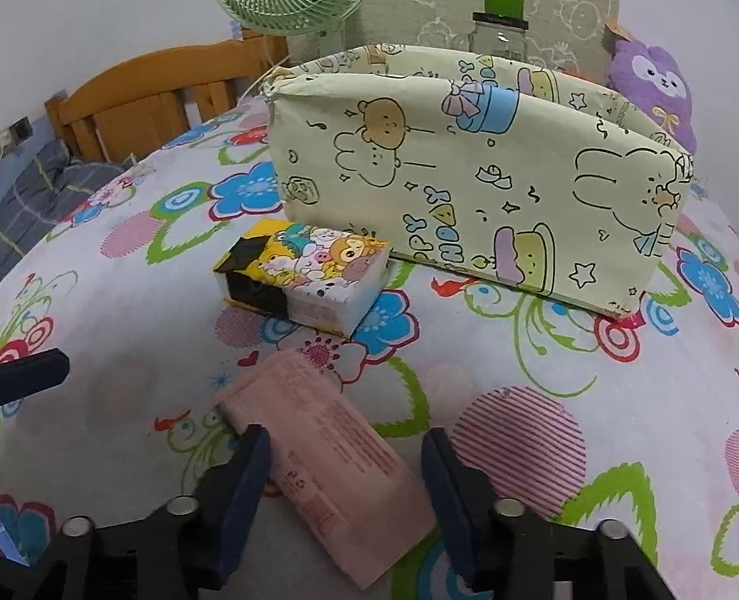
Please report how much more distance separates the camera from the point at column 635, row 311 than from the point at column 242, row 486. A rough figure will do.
~9 centimeters
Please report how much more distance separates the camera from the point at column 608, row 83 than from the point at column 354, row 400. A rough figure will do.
~24 centimeters
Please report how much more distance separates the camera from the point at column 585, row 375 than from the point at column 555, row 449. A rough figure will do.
~2 centimeters
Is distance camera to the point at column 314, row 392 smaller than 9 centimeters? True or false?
false
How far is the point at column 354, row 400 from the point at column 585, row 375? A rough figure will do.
~10 centimeters
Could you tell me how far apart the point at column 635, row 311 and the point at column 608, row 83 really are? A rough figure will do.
~44 centimeters
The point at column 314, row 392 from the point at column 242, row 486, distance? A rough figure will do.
~5 centimeters
